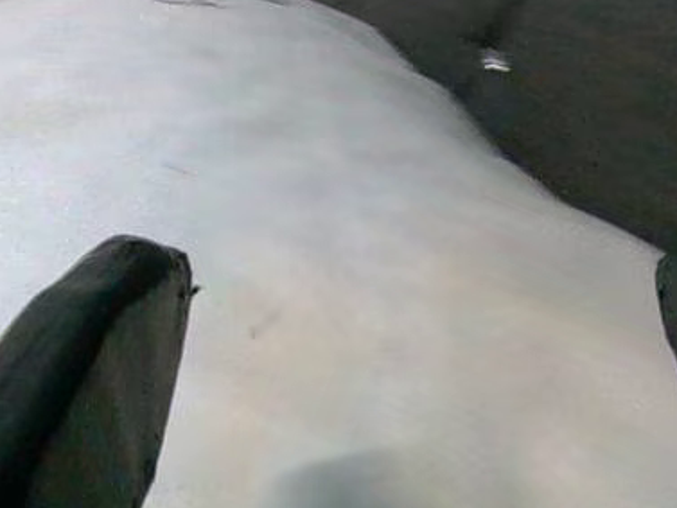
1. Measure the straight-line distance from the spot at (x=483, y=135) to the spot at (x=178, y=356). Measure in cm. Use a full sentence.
Going straight from the spot at (x=483, y=135) to the spot at (x=178, y=356) covers 27.8 centimeters.
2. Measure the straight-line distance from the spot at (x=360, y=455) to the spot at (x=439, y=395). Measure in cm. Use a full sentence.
Going straight from the spot at (x=360, y=455) to the spot at (x=439, y=395) covers 2.2 centimeters.
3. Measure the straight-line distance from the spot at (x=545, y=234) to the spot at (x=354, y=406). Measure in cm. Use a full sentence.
Going straight from the spot at (x=545, y=234) to the spot at (x=354, y=406) covers 9.5 centimeters.
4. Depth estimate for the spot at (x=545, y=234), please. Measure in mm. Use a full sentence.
The z-distance from the camera to the spot at (x=545, y=234) is 213 millimeters.
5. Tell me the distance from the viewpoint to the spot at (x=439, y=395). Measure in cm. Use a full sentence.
Measured from the camera, the spot at (x=439, y=395) is 15.0 centimeters away.
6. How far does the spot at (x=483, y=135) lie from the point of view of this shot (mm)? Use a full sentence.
The distance between the lens and the spot at (x=483, y=135) is 355 millimeters.
